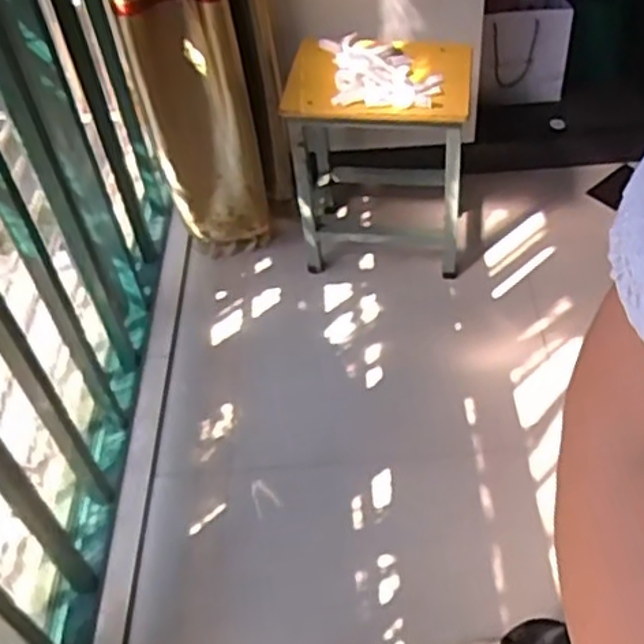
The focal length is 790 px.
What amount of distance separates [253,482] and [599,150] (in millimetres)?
1001

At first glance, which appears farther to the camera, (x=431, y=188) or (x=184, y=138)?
(x=431, y=188)

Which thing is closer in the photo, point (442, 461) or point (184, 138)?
point (442, 461)

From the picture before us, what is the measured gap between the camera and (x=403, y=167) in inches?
66.20

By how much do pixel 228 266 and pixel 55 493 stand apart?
563 millimetres

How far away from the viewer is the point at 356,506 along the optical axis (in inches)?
52.48

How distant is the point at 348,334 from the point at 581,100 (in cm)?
73.0

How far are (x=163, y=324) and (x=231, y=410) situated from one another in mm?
236

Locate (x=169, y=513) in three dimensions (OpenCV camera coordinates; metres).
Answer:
(-0.257, 0.325, 1.432)

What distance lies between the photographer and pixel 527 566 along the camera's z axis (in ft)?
4.085

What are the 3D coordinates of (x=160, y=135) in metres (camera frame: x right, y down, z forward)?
(-0.297, -0.347, 1.471)

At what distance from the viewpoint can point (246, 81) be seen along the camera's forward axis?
1479mm

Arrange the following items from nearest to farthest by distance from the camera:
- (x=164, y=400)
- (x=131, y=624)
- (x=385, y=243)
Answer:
(x=131, y=624), (x=164, y=400), (x=385, y=243)

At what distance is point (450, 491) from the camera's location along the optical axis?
1328mm

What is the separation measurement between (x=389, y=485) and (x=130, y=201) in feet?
2.432

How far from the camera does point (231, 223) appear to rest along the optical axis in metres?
1.634

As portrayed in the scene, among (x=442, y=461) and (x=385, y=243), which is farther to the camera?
(x=385, y=243)

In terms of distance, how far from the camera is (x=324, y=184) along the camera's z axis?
5.309 feet

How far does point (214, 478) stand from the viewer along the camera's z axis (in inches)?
57.60

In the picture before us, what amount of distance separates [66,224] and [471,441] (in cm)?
75.7

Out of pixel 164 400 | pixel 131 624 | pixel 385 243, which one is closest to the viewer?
pixel 131 624

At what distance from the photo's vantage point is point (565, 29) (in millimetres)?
1610

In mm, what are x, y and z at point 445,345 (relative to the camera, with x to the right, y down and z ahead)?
(236, 44, 1496)
